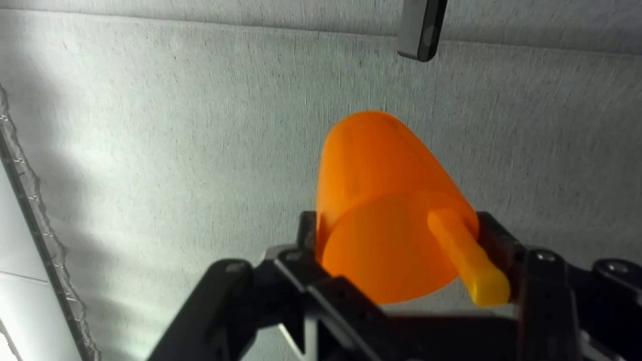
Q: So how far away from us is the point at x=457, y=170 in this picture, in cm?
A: It's 85.8 cm away.
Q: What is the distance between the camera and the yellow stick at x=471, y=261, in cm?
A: It's 13.3 cm away.
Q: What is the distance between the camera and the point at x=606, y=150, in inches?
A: The camera is 29.8 in from the point at x=606, y=150.
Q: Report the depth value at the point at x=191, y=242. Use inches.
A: About 45.4 in from the camera.
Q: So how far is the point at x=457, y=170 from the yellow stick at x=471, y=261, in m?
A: I'd say 0.772 m.
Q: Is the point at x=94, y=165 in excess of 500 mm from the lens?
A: Yes.
